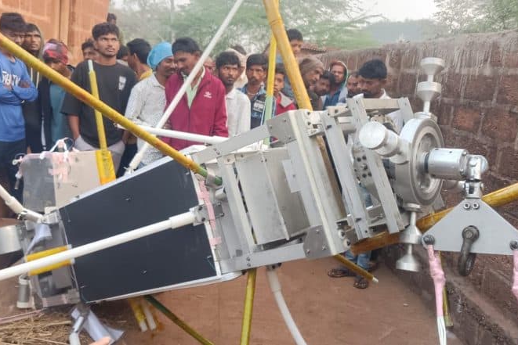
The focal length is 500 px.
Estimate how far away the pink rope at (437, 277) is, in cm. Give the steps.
Edge pixels: (432, 245), (444, 318)
Physical size ≈ 23.8 cm
Size in pixels = √((444 - 432)² + (318 - 245)²) = 74 px
Depth = focal length × physical size / size in pixels = 500 × 23.8 / 74 = 160.8 cm
